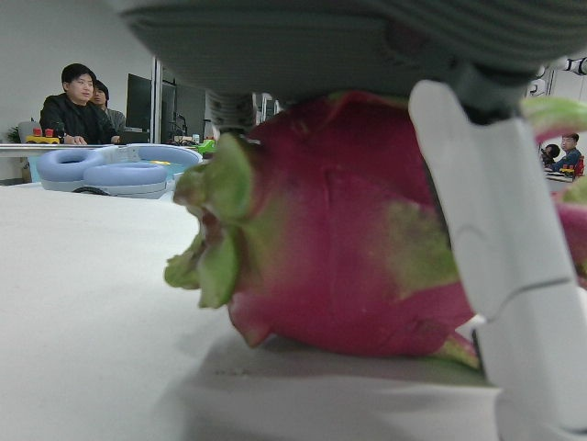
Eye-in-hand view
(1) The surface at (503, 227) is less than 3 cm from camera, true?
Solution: No
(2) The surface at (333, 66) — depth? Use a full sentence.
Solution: Relative to the camera, the surface at (333, 66) sits at a depth of 8.9 cm.
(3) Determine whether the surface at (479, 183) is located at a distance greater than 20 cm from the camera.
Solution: No
